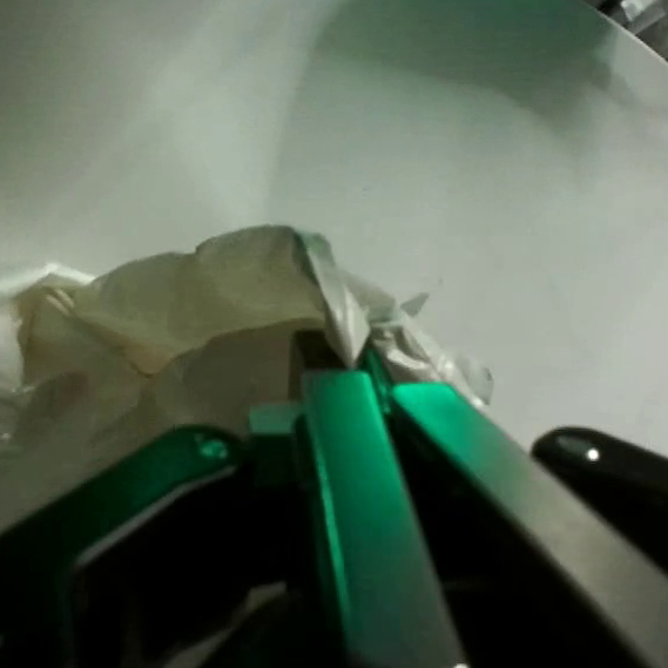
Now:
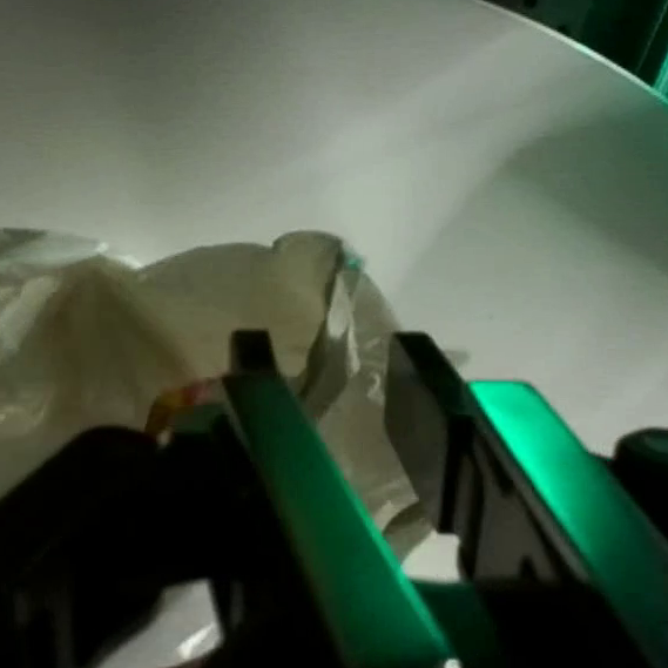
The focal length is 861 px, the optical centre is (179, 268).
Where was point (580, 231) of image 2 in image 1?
[409, 83]
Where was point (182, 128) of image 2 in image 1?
[12, 129]
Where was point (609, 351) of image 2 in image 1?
[478, 179]
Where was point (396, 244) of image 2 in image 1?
[253, 159]
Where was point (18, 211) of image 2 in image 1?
out of view
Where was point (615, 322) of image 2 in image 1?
[472, 151]
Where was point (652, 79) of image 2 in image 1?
out of view
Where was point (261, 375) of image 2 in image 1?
on the gripper
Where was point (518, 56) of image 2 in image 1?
out of view
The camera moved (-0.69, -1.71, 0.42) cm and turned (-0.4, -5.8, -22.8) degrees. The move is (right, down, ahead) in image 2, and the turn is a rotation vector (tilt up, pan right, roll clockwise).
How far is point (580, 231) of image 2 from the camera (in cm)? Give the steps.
In image 1: (409, 83)
Lens distortion: small
With the camera's turn undone = (409, 83) rotated by (0.4, 5.8, 22.8) degrees = (561, 195)
Parallax in y = 195 - 231 = -36 px
Pixels from centre = 195 - 268 = -73 px
Depth = (focal length * move down - pixels from centre * move ahead) / parallax = (861 * (-1.71) - (-73) * 0.42) / (-36) = (-1472.31 - (-30.66)) / (-36) = -1441.65 / (-36) = 40.0 cm
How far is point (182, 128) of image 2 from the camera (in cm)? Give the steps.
In image 1: (12, 129)
Lens distortion: small
With the camera's turn undone = (12, 129) rotated by (0.4, 5.8, 22.8) degrees = (166, 88)
Parallax in y = 88 - 128 = -40 px
Pixels from centre = 88 - 268 = -180 px
Depth = (focal length * move down - pixels from centre * move ahead) / parallax = (861 * (-1.71) - (-180) * 0.42) / (-40) = (-1472.31 - (-75.6)) / (-40) = -1396.71 / (-40) = 34.9 cm
